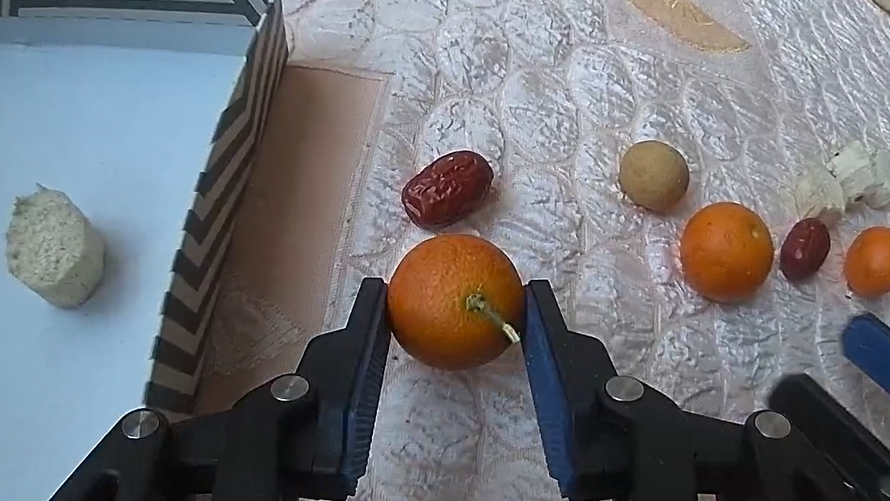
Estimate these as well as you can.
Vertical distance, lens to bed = 5.5 in
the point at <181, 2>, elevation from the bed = 1.0 in
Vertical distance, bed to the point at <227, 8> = 1.0 in
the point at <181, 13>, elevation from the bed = 0.9 in
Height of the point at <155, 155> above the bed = 0.0 in
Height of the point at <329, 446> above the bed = 2.3 in
